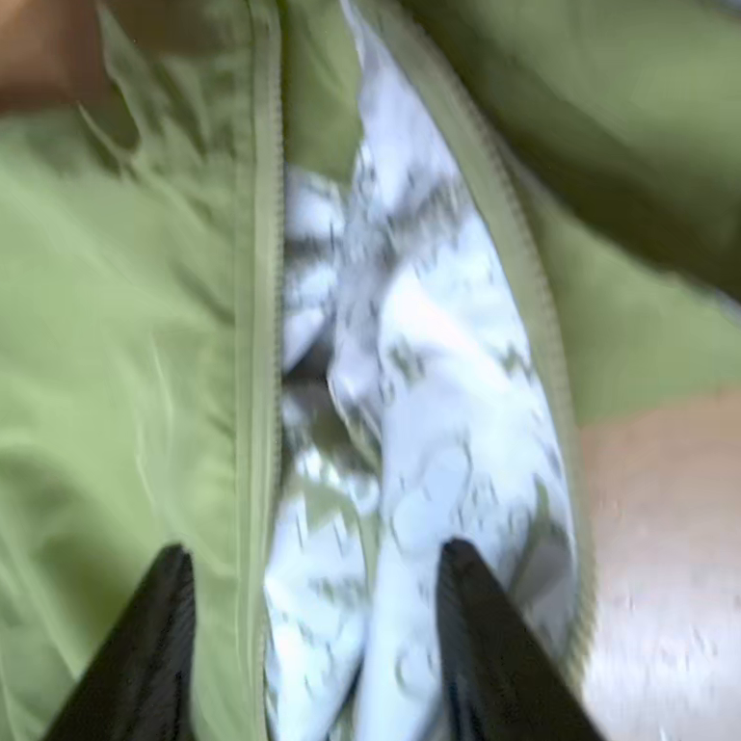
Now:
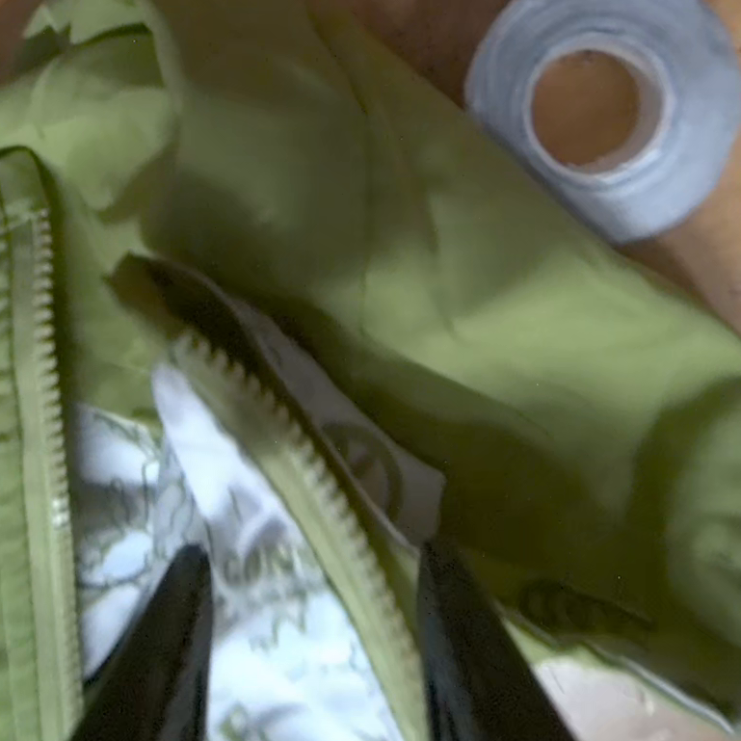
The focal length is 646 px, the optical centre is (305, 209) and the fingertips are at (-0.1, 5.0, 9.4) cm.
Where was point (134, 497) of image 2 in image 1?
[324, 246]
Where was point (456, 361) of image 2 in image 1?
[591, 96]
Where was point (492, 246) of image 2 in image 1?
out of view
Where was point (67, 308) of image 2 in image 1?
[289, 91]
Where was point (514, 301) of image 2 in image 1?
[638, 33]
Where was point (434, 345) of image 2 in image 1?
[572, 71]
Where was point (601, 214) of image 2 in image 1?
out of view
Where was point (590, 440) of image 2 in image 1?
[707, 185]
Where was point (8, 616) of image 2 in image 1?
[238, 289]
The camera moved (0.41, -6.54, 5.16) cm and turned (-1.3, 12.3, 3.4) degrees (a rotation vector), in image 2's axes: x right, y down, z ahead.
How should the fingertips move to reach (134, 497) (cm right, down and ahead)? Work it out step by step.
Match in image 1: (324, 246)
Lens distortion: small
Without the rotation = (324, 246) rotated by (1.3, -12.3, -3.4) degrees = (186, 235)
Disparity in y = 235 - 497 = -262 px
Pixels from centre = 235 - 209 = 26 px
Depth = (focal length · move down - pixels from centre · move ahead) / disparity = (646 · (-6.54) - 26 · 5.16) / (-262) = (-4224.84 - 134.16) / (-262) = -4359 / (-262) = 16.6 cm
Right of the camera ≈ -4.4 cm
Down from the camera ≈ 7.0 cm
Offset = (right, down, depth) - fingertips = (-4.4, 7.0, 16.6) - (-0.1, 5.0, 9.4) = (-4.3, 2.0, 7.2) cm
Would the fingertips close on that exact spot? no
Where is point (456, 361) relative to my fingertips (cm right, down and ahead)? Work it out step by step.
Match in image 1: (591, 96)
Lens distortion: small
Without the rotation = (591, 96) rotated by (1.3, -12.3, -3.4) degrees = (431, 77)
Disparity in y = 77 - 361 = -284 px
Pixels from centre = 77 - 209 = -132 px
Depth = (focal length · move down - pixels from centre · move ahead) / disparity = (646 · (-6.54) - (-132) · 5.16) / (-284) = (-4224.84 - (-681.12)) / (-284) = -3543.72 / (-284) = 12.5 cm
Right of the camera = (x - centre x) · depth / focal length = (456 - 305) · 12.5 / 646 = 2.9 cm
Down from the camera = (y - centre y) · depth / focal length = (361 - 209) · 12.5 / 646 = 2.9 cm
Offset = (right, down, depth) - fingertips = (2.9, 2.9, 12.5) - (-0.1, 5.0, 9.4) = (3.0, -2.1, 3.1) cm
Would the fingertips close on that exact spot? no
